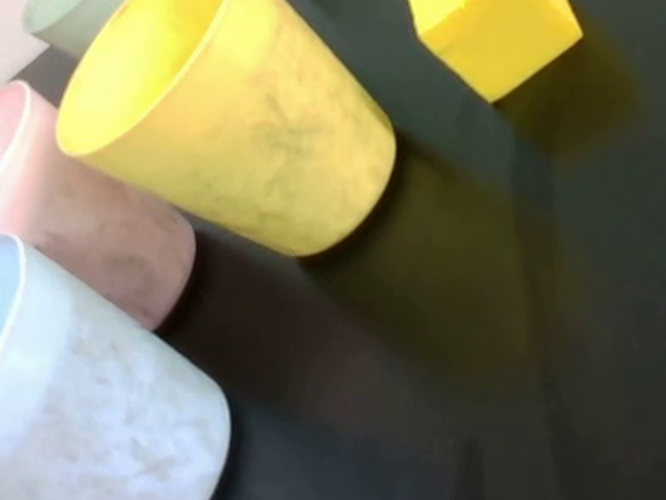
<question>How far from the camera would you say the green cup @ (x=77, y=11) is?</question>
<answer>It's roughly 38 cm from the lens.</answer>
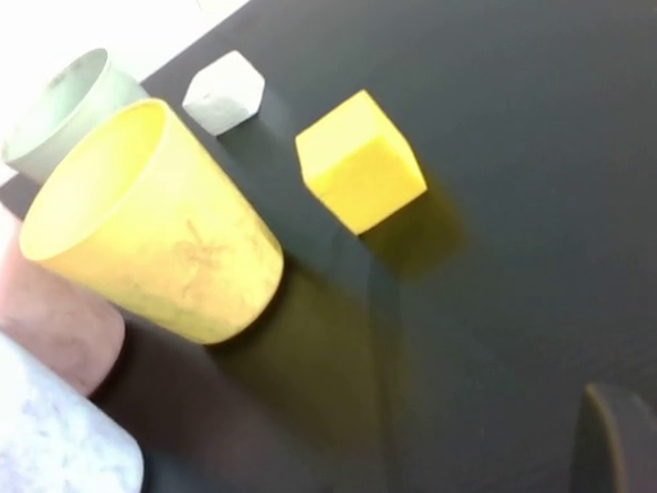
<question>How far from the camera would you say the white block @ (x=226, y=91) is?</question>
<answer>It's roughly 45 cm from the lens.</answer>
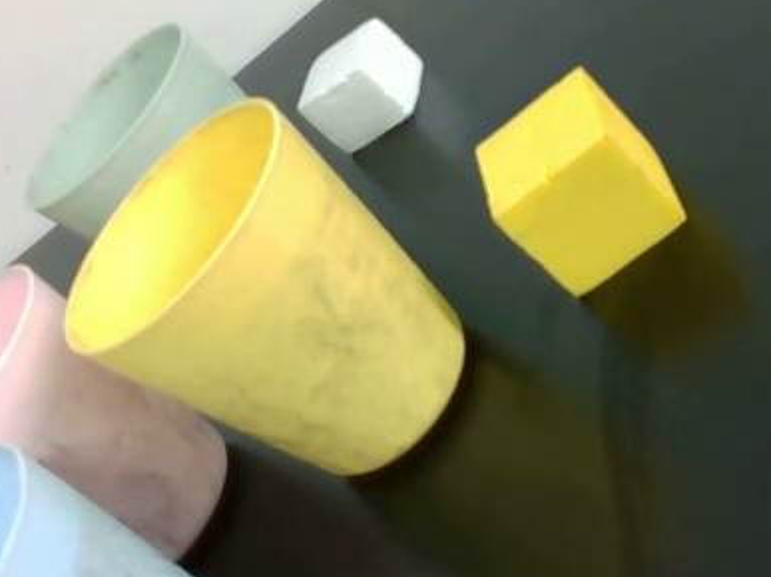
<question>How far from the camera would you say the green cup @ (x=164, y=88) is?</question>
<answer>It's roughly 37 cm from the lens.</answer>
